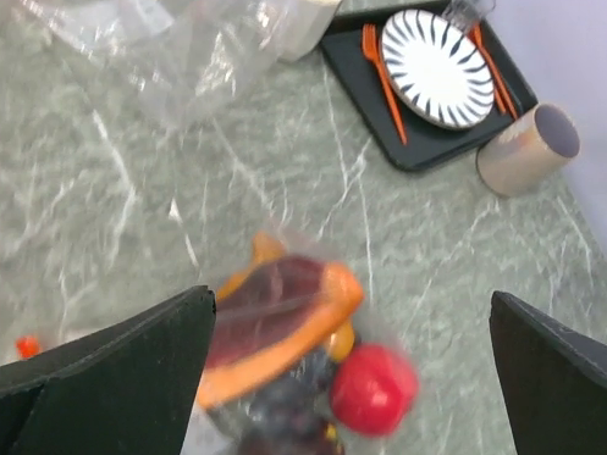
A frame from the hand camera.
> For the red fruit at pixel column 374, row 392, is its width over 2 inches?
yes
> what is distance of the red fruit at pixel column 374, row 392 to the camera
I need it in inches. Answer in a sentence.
The camera is 15.5 inches from the red fruit at pixel column 374, row 392.
